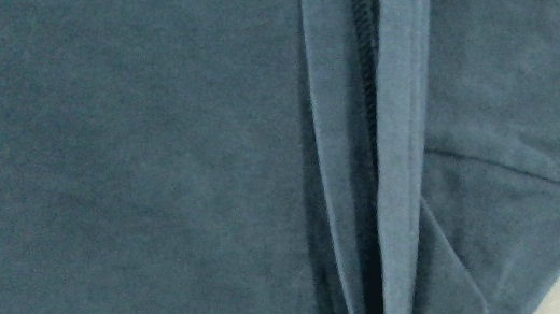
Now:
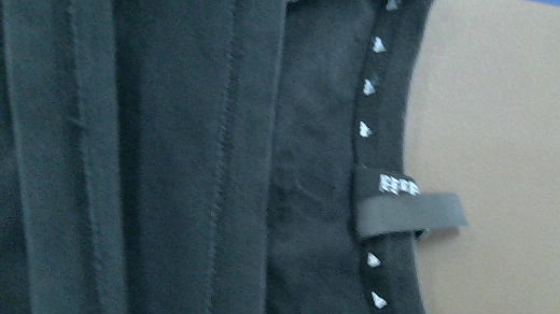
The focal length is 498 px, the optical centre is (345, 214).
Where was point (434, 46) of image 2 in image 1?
out of view
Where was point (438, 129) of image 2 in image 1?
out of view
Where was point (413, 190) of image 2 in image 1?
out of view
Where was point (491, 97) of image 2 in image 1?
out of view
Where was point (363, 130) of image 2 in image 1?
out of view
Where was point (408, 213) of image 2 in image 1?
out of view
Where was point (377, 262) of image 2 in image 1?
out of view
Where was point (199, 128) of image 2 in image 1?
out of view
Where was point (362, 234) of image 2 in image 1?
out of view
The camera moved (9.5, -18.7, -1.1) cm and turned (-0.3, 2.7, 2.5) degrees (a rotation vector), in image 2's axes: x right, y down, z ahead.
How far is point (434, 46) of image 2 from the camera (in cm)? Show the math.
Same point in image 1: out of view, so can't triangulate
Estimated depth ≈ 23.5 cm
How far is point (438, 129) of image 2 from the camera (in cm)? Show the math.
Same point in image 1: out of view, so can't triangulate
Estimated depth ≈ 23.3 cm
